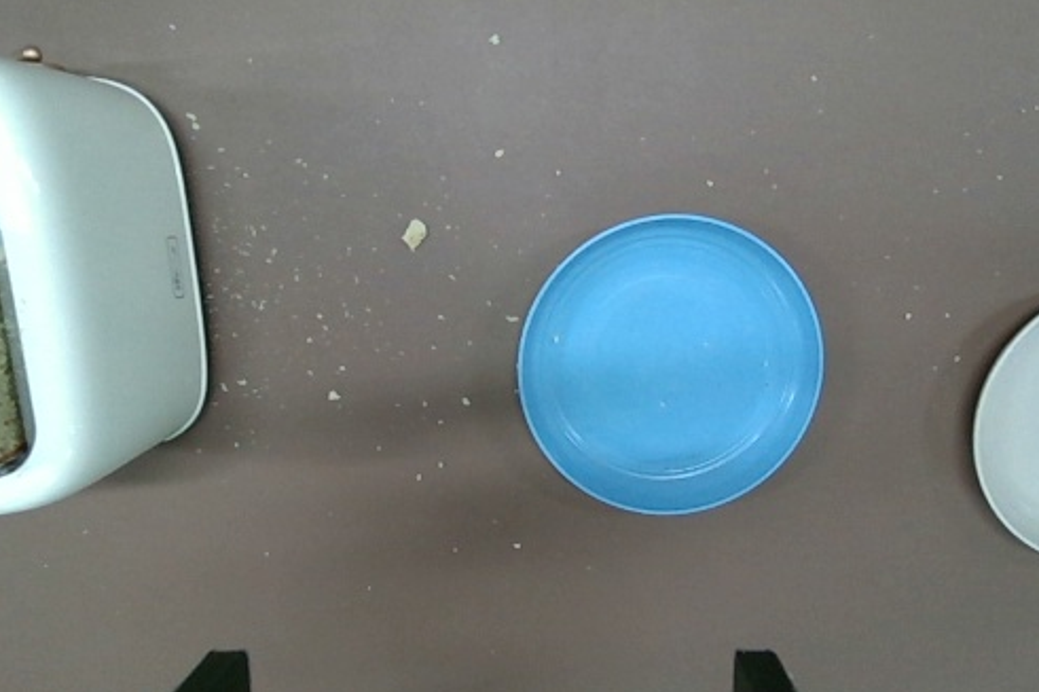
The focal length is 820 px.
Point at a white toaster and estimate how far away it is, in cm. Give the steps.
Location: (43, 153)
Edge pixels: (34, 64), (34, 506)
Span in the image = 506 − 64 = 442 px
Actual span ≈ 21.7 cm
Distance from the camera = focal length × actual span ÷ span in the image = 820 × 21.7 ÷ 442 = 40.3 cm
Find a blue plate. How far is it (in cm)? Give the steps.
Location: (669, 369)
Edge pixels: (519, 365), (822, 365)
Span in the image = 822 − 519 = 303 px
Actual span ≈ 19.8 cm
Distance from the camera = focal length × actual span ÷ span in the image = 820 × 19.8 ÷ 303 = 53.6 cm
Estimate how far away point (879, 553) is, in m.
0.58
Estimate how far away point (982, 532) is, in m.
0.58
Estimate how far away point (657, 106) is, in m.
0.52
